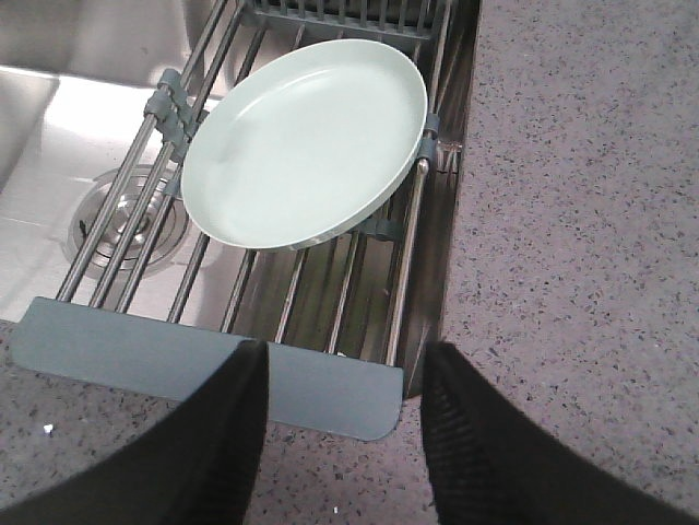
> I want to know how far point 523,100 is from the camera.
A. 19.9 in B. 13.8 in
B
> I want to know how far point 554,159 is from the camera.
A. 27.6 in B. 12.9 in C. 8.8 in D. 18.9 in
B
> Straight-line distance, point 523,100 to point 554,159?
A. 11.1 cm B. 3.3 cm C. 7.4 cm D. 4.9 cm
D
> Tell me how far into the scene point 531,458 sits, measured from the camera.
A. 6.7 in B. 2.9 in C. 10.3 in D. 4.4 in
B
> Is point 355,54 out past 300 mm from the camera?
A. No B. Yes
B
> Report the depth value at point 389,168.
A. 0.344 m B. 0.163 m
A
